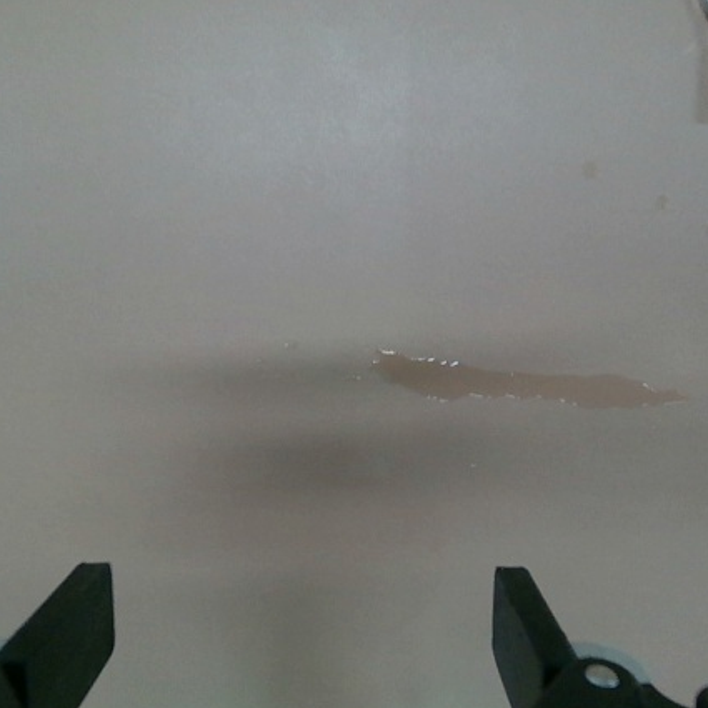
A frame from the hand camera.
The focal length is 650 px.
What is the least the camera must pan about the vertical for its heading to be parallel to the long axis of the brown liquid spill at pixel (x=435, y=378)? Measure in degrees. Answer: 86
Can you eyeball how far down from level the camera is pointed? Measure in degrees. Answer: 78
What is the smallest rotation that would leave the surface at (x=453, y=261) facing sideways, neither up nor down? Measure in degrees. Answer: 90
